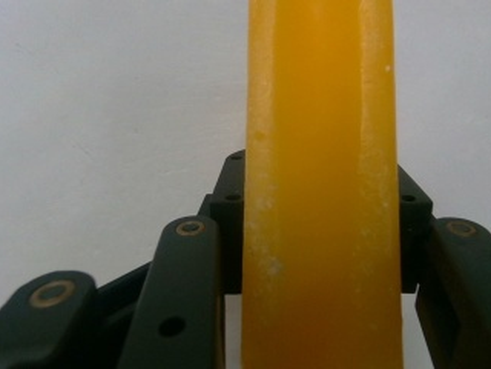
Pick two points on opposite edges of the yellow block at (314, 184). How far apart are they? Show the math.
Physical span ≈ 3.4 cm
Edge pixels: (246, 184), (396, 184)
Span in pixels = 396 - 246 = 150 px
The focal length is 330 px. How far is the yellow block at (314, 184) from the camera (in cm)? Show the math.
Depth = focal length · physical span / span in pixels = 330 · 3.4 / 150 = 7.5 cm
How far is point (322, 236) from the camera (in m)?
0.07
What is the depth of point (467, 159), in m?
0.14
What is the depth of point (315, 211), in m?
0.07
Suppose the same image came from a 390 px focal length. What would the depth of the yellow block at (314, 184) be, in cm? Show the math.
Depth = focal length · physical span / span in pixels = 390 · 3.4 / 150 = 8.8 cm
